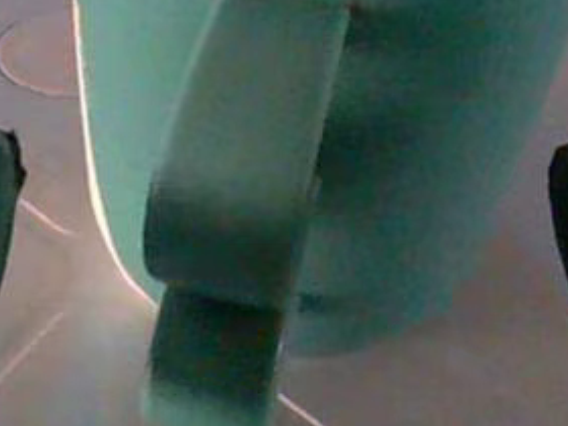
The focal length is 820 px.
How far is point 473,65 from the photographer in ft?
0.345

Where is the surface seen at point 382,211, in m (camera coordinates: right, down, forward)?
(0.014, -0.001, 0.122)

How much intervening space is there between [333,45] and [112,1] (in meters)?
0.037

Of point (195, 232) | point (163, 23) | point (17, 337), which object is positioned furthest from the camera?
point (17, 337)

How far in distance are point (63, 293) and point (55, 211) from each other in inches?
0.90

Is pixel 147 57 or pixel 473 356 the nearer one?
pixel 147 57

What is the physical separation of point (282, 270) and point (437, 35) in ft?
0.121

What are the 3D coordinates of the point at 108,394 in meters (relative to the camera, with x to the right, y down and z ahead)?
(-0.031, 0.031, 0.145)

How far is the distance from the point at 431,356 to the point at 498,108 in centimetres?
5.9

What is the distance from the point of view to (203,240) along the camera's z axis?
0.268ft

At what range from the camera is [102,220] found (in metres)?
0.172

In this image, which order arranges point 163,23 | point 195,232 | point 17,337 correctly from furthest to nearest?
1. point 17,337
2. point 163,23
3. point 195,232

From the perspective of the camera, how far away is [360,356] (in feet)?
0.511

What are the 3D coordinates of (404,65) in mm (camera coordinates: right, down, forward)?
(15, -18, 101)

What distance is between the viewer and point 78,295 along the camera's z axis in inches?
6.26

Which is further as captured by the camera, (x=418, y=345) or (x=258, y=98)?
(x=418, y=345)

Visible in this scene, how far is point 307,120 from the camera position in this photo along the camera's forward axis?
3.31 inches

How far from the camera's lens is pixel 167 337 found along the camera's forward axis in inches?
3.54

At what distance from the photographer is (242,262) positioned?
3.22 inches

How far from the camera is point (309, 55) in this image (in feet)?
0.291

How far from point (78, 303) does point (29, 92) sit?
7.2 centimetres

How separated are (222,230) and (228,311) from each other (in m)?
0.012

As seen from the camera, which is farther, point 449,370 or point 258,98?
point 449,370
